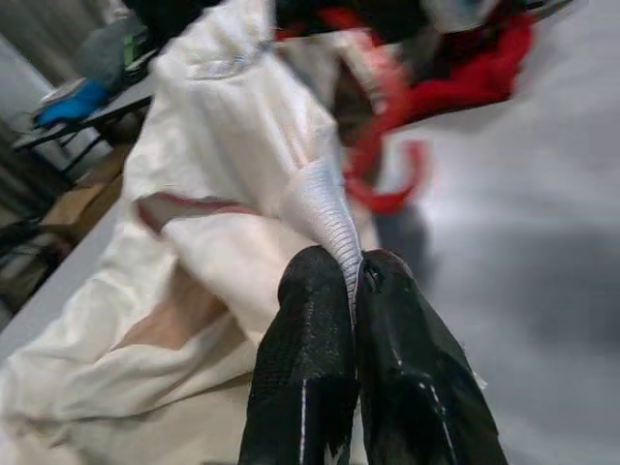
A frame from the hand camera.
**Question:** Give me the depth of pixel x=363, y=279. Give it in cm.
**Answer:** 7.7 centimetres

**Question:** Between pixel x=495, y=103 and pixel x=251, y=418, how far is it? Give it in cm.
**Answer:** 36.3 centimetres

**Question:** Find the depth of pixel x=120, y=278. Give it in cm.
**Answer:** 36.7 centimetres

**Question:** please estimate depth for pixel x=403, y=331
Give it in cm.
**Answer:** 6.3 centimetres

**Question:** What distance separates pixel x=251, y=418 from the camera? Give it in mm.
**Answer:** 61 millimetres

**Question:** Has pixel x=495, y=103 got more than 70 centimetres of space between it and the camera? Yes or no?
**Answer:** No

